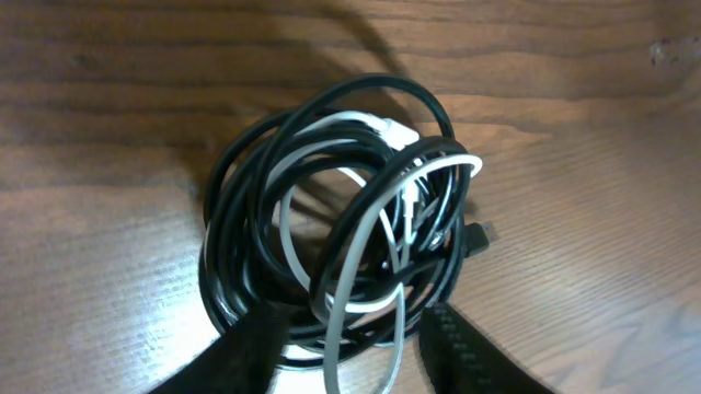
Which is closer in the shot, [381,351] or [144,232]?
[144,232]

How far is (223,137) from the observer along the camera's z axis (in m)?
0.143

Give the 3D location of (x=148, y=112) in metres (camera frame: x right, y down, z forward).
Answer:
(-0.076, -0.032, 0.130)

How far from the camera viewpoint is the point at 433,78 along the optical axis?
178 mm

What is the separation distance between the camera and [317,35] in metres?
0.151

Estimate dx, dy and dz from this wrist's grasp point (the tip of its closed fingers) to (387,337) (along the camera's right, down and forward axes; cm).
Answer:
(1.6, 2.7, 5.8)

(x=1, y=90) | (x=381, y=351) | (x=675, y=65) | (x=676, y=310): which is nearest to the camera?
(x=1, y=90)

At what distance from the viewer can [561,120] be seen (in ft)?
0.731

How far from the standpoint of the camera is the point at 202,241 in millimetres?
146

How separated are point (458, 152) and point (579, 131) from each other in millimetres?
154

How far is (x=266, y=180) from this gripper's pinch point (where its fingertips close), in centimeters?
5.7

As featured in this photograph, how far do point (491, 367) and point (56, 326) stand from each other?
0.496 feet

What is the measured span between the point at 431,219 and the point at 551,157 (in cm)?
12.4

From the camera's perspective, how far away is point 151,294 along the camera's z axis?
0.141 m

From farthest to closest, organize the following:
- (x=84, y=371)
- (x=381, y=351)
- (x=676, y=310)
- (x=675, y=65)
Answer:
(x=676, y=310) > (x=675, y=65) > (x=381, y=351) > (x=84, y=371)

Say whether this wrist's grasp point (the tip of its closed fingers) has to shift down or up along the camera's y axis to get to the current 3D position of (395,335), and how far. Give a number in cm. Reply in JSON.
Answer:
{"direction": "down", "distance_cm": 2.5}

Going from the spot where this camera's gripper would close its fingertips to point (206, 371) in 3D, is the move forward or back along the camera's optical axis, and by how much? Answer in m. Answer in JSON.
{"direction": "back", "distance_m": 0.035}

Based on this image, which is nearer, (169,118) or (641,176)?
(169,118)

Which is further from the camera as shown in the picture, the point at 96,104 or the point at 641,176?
the point at 641,176

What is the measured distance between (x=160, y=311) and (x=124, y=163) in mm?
61

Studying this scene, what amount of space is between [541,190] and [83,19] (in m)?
0.243

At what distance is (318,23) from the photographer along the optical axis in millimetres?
151

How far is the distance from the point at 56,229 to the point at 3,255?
1.7 cm

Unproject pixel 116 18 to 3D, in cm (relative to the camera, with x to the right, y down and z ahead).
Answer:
(-8.2, -6.2, 12.2)

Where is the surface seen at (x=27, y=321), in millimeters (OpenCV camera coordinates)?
(-117, 44, 126)

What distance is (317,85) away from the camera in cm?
15.5

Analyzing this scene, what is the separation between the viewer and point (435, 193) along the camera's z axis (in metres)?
0.150
